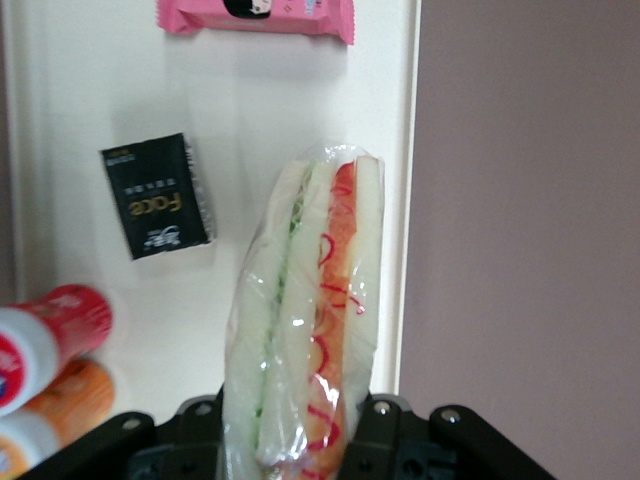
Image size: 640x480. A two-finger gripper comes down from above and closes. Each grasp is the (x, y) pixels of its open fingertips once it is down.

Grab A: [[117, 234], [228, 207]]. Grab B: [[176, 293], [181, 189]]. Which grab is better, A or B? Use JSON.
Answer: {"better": "A", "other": "finger_hits_object"}

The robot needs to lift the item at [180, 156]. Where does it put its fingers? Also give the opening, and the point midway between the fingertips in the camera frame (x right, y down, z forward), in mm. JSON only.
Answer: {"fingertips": [[113, 210], [220, 185]], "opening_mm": 75, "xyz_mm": [-107, -29, 261]}

